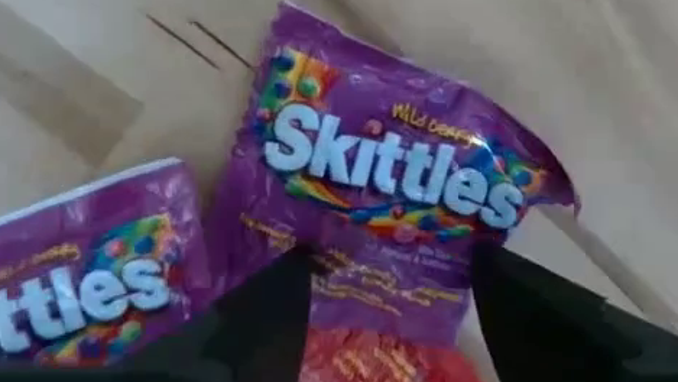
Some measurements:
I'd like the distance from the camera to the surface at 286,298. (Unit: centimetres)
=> About 8 cm.
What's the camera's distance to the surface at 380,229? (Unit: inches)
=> Roughly 4 in from the viewpoint.
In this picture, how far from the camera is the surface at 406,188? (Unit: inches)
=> Maybe 4 in.
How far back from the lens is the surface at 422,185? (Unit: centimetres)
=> The camera is 10 cm from the surface at 422,185.
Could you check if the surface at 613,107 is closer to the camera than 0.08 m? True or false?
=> False
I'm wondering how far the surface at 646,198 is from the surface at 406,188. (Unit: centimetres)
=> 7 cm
